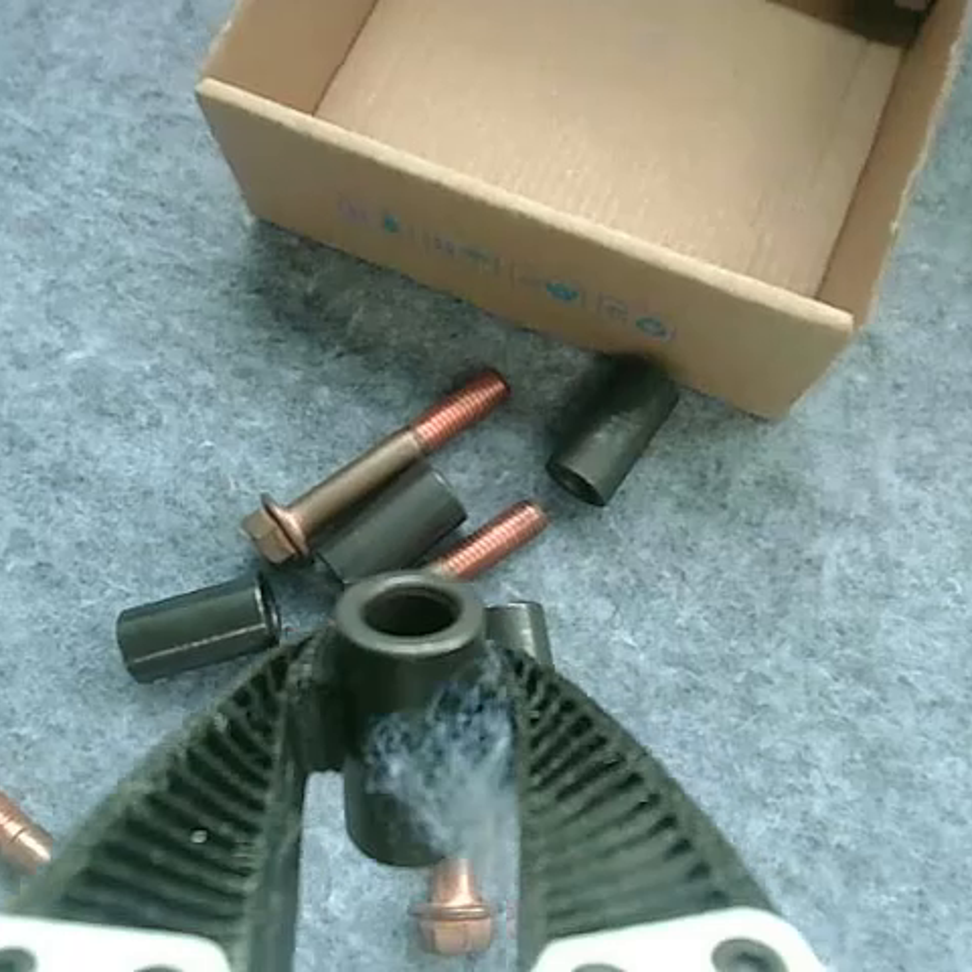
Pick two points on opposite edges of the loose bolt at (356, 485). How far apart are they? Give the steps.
Physical size ≈ 7.4 cm
Edges: (255, 545), (510, 394)
Size in pixels = √((510 - 255)² + (545 - 394)²) = 296 px
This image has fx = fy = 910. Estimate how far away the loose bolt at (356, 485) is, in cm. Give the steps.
Distance from the camera = focal length · physical size / size in pixels = 910 · 7.4 / 296 = 22.8 cm
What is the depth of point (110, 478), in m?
0.23
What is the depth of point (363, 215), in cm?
22.1
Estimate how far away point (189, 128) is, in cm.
26.2
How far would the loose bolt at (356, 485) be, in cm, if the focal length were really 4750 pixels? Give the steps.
Distance from the camera = focal length · physical size / size in pixels = 4750 · 7.4 / 296 = 118.8 cm
